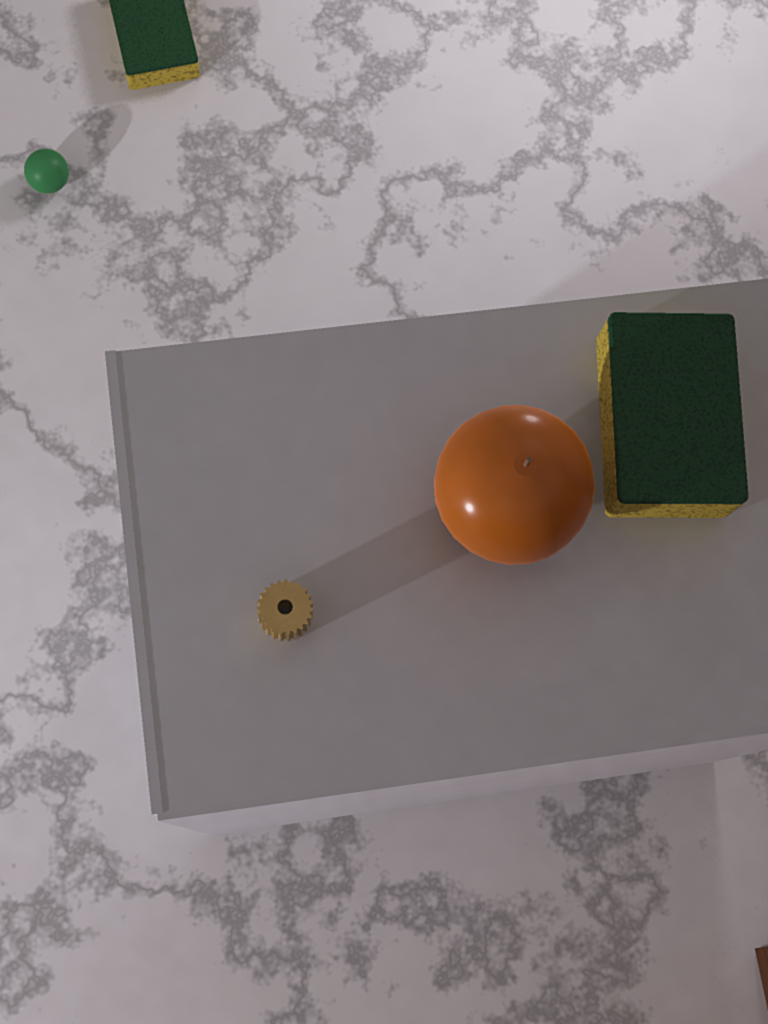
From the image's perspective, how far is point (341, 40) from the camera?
131.6 cm

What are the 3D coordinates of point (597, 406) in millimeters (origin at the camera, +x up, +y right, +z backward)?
(59, 119, -762)

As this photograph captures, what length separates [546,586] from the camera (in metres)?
0.735

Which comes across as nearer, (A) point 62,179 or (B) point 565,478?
(B) point 565,478

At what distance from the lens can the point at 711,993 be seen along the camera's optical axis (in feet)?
3.682

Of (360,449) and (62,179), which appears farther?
(62,179)

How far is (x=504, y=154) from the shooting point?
1297mm

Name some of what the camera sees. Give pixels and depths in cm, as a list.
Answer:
- ball (46, 171): 122.4 cm

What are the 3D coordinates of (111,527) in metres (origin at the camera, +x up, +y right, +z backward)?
(-0.013, -0.236, -1.187)

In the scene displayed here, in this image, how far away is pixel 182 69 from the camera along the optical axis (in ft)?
4.184

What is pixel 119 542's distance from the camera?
1.184m

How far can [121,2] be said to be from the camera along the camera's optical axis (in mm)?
1276

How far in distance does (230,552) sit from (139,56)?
70.8 centimetres

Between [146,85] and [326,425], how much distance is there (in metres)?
0.670

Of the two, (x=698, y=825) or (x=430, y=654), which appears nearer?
(x=430, y=654)

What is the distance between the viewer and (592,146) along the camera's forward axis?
1305mm

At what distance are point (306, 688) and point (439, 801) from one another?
17.57 inches

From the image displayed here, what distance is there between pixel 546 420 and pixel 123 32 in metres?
0.774
